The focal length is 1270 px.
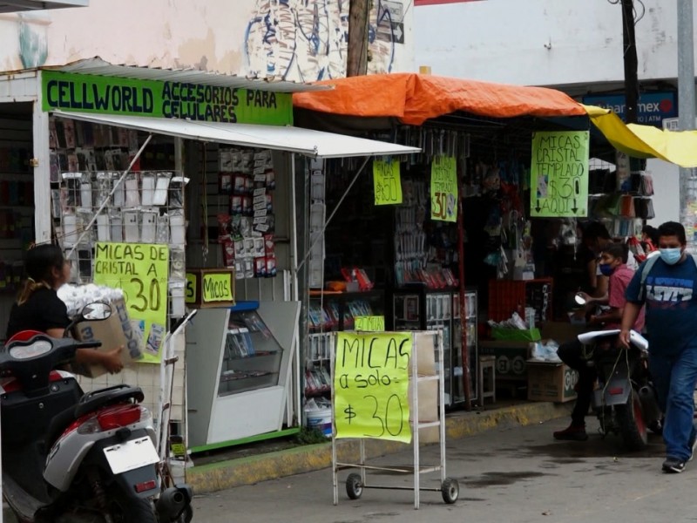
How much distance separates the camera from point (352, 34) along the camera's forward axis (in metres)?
12.3

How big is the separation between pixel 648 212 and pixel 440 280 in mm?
3744

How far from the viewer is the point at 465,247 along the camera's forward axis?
13570mm

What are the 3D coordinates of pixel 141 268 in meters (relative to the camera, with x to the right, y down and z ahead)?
(-1.33, 0.04, 8.16)

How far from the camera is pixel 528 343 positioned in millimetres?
12922

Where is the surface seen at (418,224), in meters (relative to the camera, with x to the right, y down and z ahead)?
(0.68, -0.36, 12.36)

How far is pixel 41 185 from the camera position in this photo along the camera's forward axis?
819 centimetres

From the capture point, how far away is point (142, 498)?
5953 mm

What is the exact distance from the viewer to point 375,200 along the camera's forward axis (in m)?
10.5

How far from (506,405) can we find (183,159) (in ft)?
16.8

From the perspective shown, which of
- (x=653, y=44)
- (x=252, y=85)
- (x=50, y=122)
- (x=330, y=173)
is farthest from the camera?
(x=653, y=44)

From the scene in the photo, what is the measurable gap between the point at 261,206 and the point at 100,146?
5.70 feet

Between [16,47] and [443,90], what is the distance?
346cm

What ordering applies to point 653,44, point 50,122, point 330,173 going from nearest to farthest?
point 50,122, point 330,173, point 653,44

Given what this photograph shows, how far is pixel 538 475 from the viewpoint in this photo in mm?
9555

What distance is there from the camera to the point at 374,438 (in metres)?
8.15

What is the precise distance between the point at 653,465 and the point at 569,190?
122 inches

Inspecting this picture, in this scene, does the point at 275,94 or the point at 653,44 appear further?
the point at 653,44

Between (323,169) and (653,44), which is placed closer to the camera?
(323,169)

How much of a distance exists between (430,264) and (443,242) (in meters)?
0.35

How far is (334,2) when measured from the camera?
14125 millimetres

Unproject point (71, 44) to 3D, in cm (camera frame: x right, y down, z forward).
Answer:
(-234, -182, 1070)
